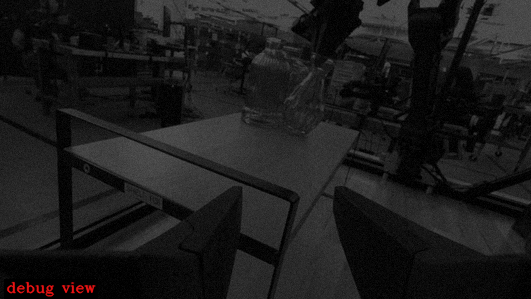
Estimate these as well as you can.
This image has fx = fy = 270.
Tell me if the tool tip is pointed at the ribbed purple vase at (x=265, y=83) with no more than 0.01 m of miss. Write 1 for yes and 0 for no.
0
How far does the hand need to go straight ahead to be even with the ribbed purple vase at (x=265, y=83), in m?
0.291 m
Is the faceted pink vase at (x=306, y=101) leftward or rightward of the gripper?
right
